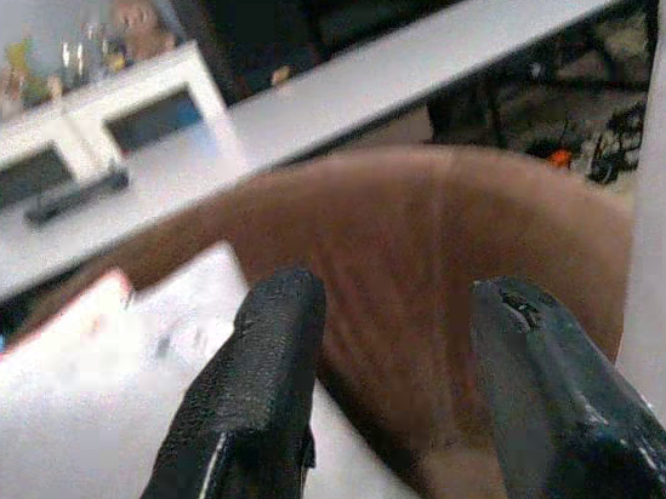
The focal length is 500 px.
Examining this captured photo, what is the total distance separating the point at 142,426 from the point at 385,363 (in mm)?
300

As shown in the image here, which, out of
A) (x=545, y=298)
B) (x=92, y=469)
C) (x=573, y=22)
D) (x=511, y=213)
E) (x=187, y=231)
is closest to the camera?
(x=545, y=298)

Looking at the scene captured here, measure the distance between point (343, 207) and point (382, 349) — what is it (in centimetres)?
17.5

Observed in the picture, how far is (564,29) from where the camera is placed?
85.7cm

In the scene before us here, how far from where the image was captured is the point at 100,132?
129.0 centimetres

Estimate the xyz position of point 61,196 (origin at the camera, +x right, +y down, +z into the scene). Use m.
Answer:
(-0.516, -0.100, 0.966)

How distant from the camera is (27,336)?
611 millimetres

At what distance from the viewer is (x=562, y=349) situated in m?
0.068

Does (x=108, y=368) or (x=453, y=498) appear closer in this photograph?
(x=108, y=368)

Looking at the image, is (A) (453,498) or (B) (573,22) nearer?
(A) (453,498)

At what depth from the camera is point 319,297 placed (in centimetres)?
9.3

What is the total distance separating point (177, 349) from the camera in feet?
1.349

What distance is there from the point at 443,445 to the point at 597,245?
327 mm

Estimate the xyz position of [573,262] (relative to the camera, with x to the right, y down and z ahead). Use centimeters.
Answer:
(22.3, 1.2, 45.0)

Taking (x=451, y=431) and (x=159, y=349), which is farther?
(x=451, y=431)

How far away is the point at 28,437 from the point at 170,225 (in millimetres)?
355

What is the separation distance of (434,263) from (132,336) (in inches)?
12.27

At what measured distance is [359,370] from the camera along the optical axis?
598mm

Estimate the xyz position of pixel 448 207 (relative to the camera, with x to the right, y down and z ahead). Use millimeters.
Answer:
(127, -46, 545)

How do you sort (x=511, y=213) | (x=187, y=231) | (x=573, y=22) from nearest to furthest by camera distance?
1. (x=511, y=213)
2. (x=187, y=231)
3. (x=573, y=22)

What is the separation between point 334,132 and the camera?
0.796 m

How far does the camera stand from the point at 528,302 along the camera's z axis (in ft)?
0.262

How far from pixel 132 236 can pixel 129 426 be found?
378 mm
